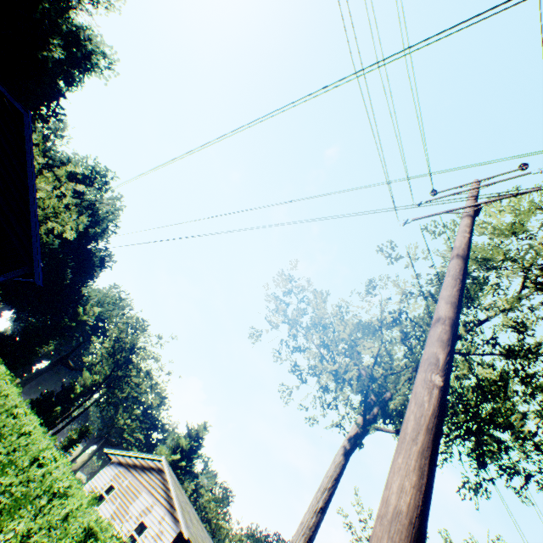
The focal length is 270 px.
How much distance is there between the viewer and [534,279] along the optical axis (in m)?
8.98

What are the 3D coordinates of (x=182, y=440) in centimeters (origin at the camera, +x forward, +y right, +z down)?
(6012, -1963, 3748)

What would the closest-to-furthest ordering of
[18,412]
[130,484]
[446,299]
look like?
1. [446,299]
2. [18,412]
3. [130,484]

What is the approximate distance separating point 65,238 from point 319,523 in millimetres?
60050

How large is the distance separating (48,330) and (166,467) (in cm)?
6781

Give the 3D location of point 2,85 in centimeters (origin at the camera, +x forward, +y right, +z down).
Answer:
(901, -894, -618)

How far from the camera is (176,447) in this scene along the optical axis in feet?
195

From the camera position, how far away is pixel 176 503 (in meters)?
18.0

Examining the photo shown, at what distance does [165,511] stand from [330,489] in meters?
15.5

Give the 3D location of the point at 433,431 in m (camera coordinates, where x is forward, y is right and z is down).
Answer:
(1.60, 0.95, 0.94)

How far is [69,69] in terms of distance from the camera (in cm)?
5159

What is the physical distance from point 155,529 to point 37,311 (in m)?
51.9

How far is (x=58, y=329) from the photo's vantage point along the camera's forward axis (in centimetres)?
6912

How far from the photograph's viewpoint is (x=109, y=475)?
22047 millimetres

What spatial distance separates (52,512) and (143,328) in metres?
45.7

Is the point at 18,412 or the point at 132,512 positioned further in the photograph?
the point at 132,512

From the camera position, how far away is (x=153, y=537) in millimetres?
17031

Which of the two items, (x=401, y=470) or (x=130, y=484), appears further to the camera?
(x=130, y=484)

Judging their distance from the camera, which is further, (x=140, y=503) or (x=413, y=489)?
(x=140, y=503)

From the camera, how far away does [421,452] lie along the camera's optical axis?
149cm

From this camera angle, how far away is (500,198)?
16.3 feet

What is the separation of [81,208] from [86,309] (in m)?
34.1

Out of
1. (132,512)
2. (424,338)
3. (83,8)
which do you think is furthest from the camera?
(83,8)
